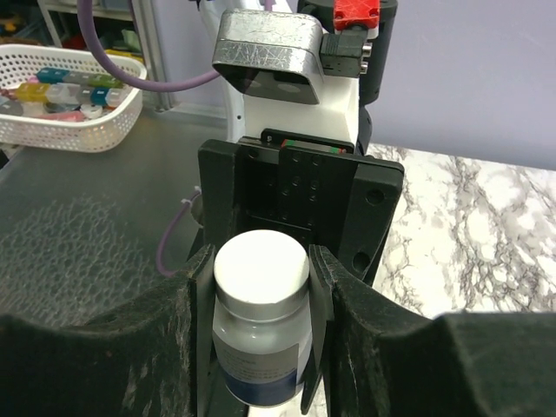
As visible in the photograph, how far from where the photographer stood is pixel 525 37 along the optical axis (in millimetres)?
584

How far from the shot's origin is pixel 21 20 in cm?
222.3

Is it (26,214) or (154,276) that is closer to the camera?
(154,276)

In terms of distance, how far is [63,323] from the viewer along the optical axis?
0.44m

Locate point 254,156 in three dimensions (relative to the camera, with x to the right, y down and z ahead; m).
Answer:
(-0.014, -0.029, 0.187)

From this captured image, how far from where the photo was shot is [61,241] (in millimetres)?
515

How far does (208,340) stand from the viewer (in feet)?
0.41

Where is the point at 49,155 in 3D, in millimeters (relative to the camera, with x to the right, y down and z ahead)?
(-429, -101, 631)

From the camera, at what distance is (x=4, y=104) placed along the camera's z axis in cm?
63.1

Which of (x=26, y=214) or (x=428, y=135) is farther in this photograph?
(x=428, y=135)

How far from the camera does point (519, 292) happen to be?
520 millimetres

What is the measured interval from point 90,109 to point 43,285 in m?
0.38

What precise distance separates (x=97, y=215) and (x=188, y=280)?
0.52 metres

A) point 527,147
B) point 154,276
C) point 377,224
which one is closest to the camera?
point 377,224

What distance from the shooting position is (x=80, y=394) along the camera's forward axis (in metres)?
0.05

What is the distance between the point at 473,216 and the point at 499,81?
0.876 ft

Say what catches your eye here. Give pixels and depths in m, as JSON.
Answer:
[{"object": "cap", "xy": [261, 268], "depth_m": 0.133}]

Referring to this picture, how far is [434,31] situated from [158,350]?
2.274 ft
